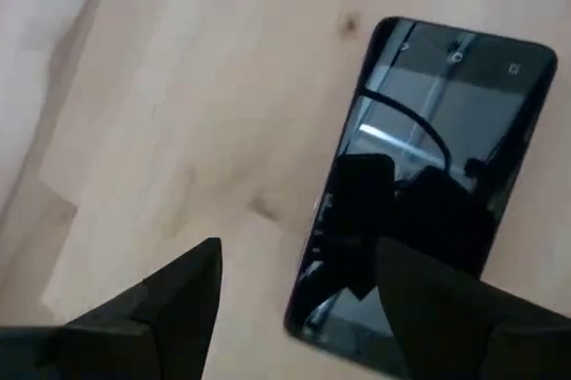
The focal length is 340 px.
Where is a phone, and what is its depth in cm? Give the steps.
Position in the image: (452, 87)
Edge pixels: (331, 165), (499, 220)
Size in the image = √((499 − 331)² + (220 − 165)²) = 177 px
Real size ≈ 7.2 cm
Distance = focal length × real size / size in the image = 340 × 7.2 / 177 = 13.8 cm
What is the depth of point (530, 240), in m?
0.146
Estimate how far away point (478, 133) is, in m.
0.139
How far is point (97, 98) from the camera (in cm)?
19.0
